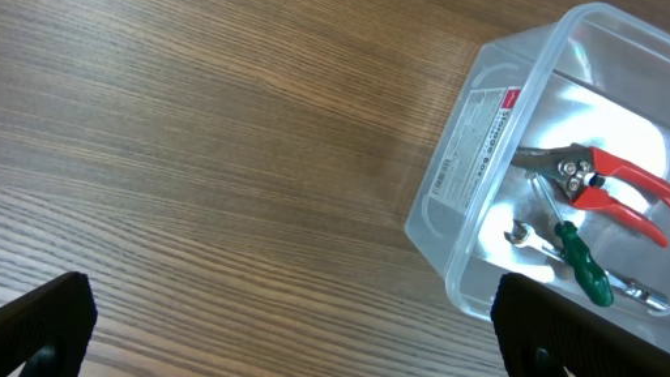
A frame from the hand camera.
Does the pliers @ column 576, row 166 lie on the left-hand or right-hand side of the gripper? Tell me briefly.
I'd say right.
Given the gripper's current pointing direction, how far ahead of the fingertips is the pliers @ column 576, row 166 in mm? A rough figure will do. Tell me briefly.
219 mm from the fingertips.
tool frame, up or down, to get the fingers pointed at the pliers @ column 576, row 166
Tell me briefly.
Shift down.
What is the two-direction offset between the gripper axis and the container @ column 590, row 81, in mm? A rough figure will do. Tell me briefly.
It's 234 mm to the right and 31 mm down.
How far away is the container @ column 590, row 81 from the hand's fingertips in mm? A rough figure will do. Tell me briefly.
346 mm away.
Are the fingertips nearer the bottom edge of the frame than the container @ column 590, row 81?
Yes.
